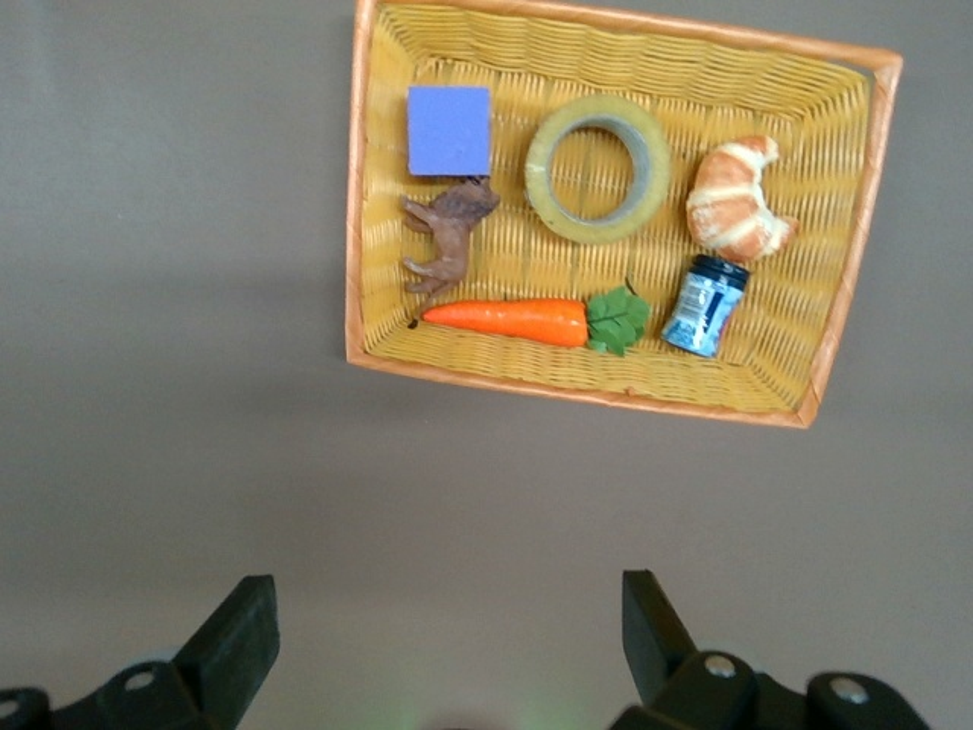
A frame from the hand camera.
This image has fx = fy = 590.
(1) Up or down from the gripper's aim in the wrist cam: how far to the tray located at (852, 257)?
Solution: up: 11.0 cm
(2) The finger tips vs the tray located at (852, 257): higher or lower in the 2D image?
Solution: lower
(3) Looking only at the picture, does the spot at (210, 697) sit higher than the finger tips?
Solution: no
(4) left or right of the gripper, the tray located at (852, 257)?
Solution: right
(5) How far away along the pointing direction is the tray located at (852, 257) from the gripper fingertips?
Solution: about 29.6 cm
